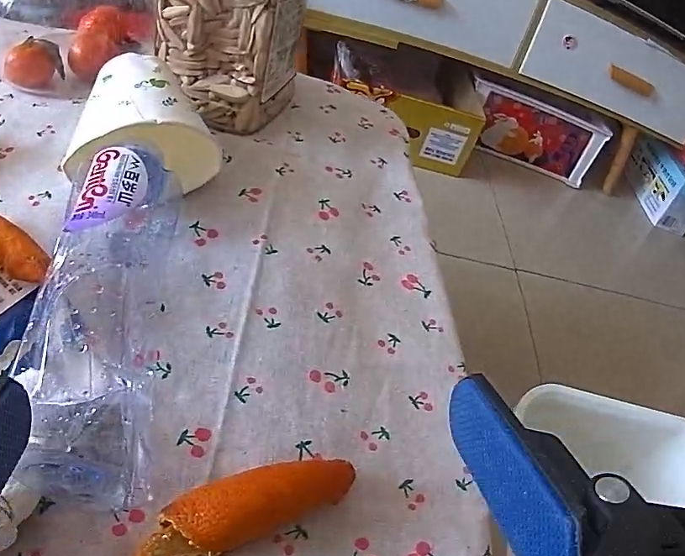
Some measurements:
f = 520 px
In this image, which is closer: the point at <279, 318> or the point at <56, 274>? Answer in JSON.

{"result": "point at <56, 274>"}

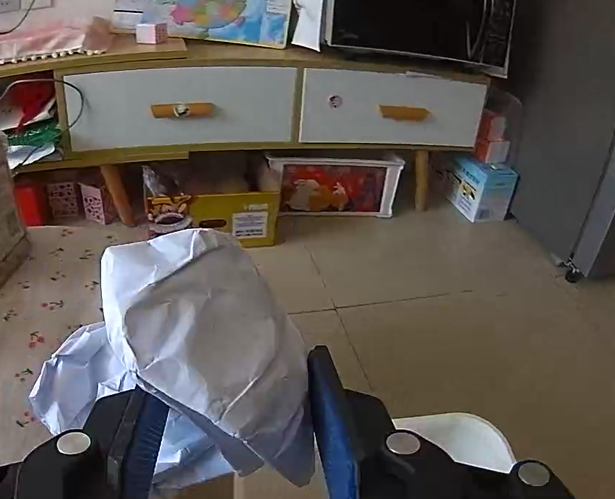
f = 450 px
In this image, which is closer: the point at <93, 276> or the point at <395, 171>? Answer in JSON.

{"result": "point at <93, 276>"}

